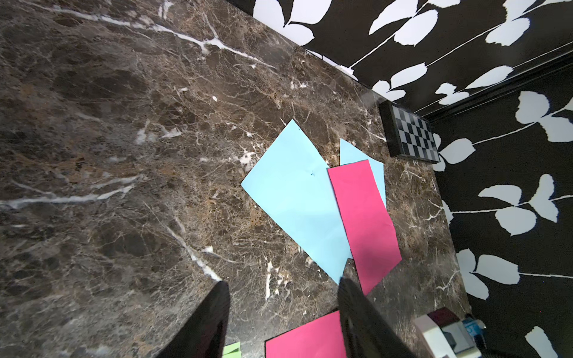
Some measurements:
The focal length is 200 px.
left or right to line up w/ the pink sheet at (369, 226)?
Right, as far as I can tell.

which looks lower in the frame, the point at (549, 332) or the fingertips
In the frame, the point at (549, 332) appears lower than the fingertips.

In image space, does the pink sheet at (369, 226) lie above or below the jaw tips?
The pink sheet at (369, 226) appears above the jaw tips in the picture.

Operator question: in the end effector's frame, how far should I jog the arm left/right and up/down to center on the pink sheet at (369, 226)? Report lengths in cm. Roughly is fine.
You'd move 17cm to the right and 17cm down.

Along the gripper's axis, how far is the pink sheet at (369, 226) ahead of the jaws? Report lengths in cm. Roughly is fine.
Roughly 24cm ahead of the tips.

